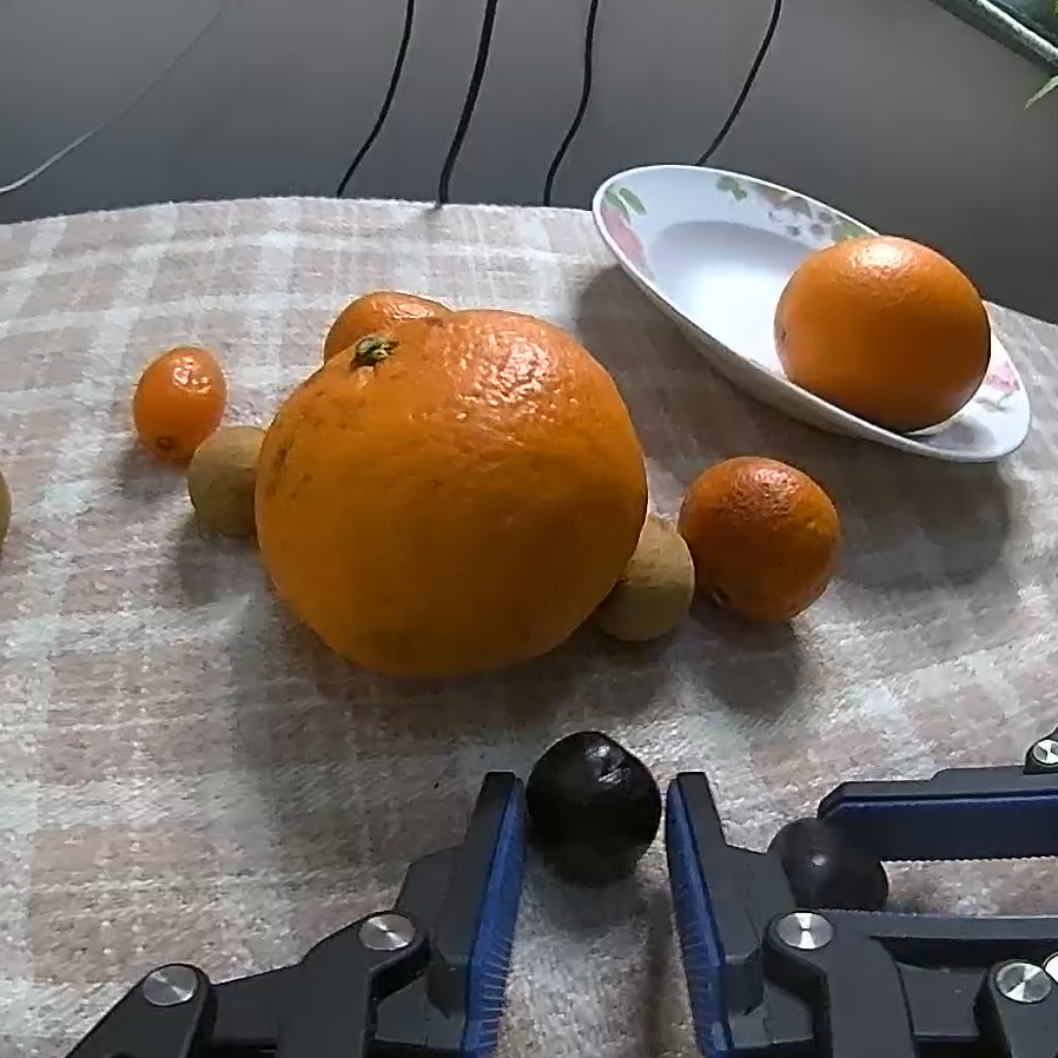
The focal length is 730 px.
Assuming x increases rightward, does the checked cloth at pixel (22, 769) have a smaller x-coordinate than the image's centre pixel?
yes
Would a small pan to the left move the floral plate at pixel (694, 239) closer to the edge of the picture?
yes
